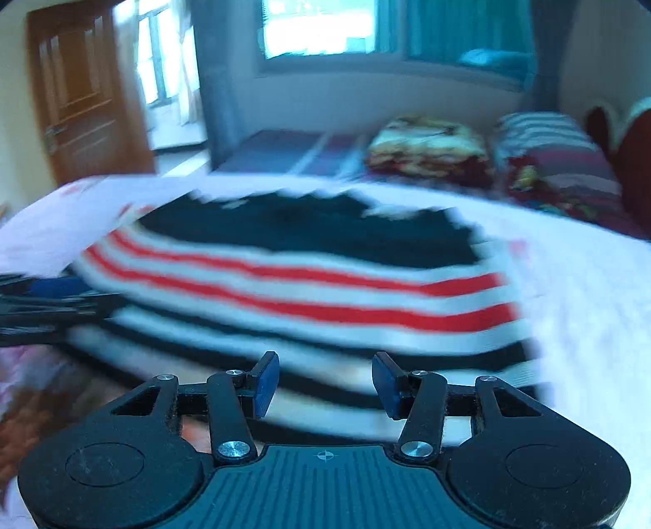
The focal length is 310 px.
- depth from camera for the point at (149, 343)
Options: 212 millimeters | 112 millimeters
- 212 millimeters
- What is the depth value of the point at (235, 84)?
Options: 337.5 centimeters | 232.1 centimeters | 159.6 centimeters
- 159.6 centimeters
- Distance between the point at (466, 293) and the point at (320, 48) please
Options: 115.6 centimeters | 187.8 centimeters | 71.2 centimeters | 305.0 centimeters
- 187.8 centimeters
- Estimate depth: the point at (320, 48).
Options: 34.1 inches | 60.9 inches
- 60.9 inches
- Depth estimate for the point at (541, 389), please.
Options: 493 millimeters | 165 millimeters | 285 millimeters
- 165 millimeters
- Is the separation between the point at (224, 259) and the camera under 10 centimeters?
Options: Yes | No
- No
